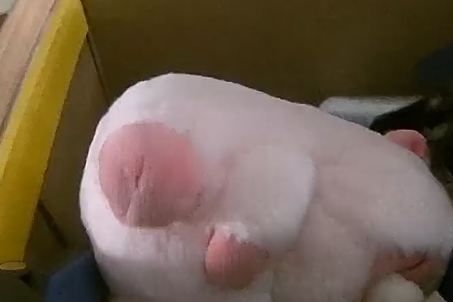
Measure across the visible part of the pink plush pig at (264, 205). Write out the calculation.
Real size ≈ 8.1 cm
Opposite edges: (89, 239), (432, 174)
Apparent size = sqrt((432 - 89)^2 + (239 - 174)^2) = 349 px
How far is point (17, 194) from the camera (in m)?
0.144
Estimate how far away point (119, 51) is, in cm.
23.1
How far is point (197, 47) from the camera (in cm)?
23.3
